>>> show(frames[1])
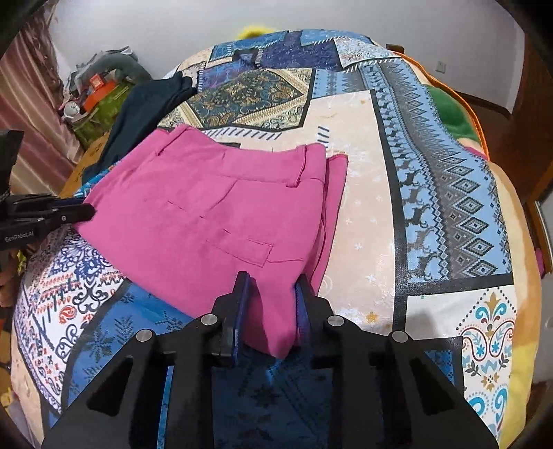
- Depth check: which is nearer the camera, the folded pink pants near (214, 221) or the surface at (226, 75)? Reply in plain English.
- That would be the folded pink pants near (214, 221).
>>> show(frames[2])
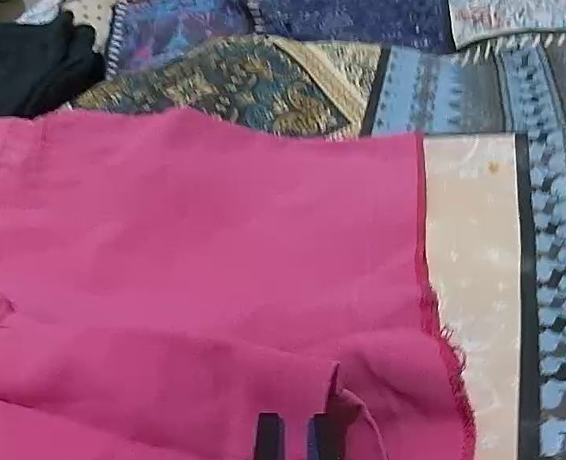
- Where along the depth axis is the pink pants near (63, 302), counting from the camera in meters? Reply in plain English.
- Close to 0.199 meters.
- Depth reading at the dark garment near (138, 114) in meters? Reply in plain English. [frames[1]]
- It's about 0.359 meters away.
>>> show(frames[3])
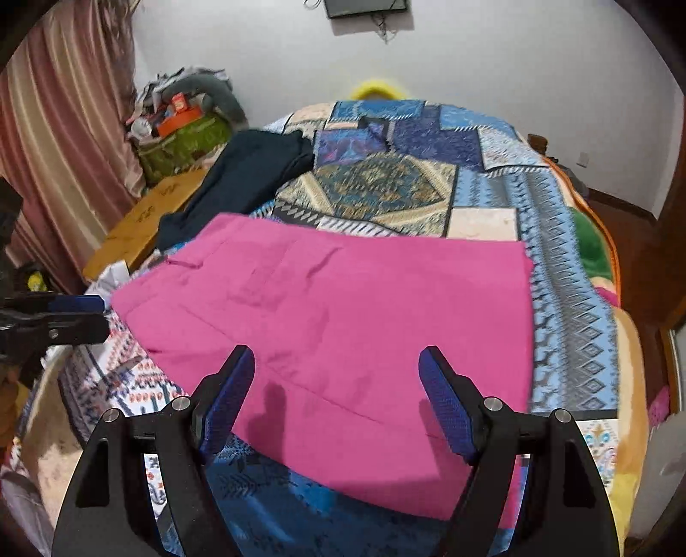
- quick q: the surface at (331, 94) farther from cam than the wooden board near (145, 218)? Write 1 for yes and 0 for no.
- 1
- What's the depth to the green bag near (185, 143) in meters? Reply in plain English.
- I'd say 1.185 meters.
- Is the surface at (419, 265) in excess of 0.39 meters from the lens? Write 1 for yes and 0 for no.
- 0
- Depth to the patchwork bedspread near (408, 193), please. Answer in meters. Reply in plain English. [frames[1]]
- About 0.121 meters.
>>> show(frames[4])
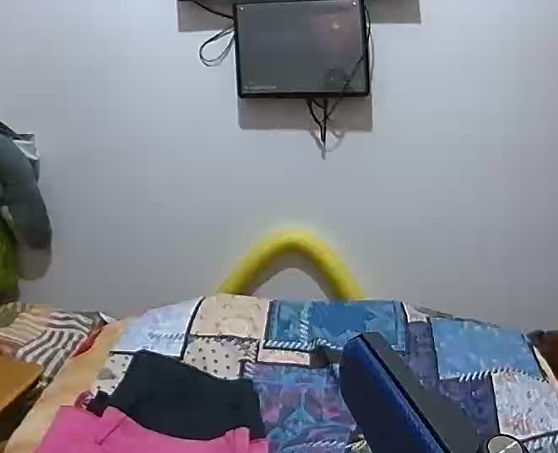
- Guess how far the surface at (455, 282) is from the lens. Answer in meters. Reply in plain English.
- Somewhere near 1.637 meters.
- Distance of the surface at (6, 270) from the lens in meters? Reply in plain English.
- About 1.671 meters.
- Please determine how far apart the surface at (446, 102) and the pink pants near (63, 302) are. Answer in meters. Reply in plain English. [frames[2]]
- My estimate is 0.255 meters.
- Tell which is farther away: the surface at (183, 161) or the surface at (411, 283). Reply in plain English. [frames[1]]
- the surface at (183, 161)
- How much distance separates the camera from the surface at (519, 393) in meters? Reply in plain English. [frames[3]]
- Depth: 0.137 meters.
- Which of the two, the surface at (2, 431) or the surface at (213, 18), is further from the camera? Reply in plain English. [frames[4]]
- The surface at (213, 18), I'd say.
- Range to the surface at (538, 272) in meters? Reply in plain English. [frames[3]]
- It's about 0.217 meters away.
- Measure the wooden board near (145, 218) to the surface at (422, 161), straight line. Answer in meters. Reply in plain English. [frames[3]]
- About 0.766 meters.
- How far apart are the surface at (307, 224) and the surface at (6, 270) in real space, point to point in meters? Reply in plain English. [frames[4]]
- My estimate is 1.066 meters.
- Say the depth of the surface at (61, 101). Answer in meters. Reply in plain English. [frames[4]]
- About 1.648 meters.
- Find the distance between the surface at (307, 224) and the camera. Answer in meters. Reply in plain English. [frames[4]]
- Approximately 1.646 meters.
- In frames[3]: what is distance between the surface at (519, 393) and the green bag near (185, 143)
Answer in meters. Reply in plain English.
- Roughly 1.691 meters.
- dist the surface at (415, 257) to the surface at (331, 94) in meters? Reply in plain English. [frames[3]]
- Straight line: 1.404 meters.
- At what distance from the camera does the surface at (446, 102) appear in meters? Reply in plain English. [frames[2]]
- 0.303 meters, roughly.
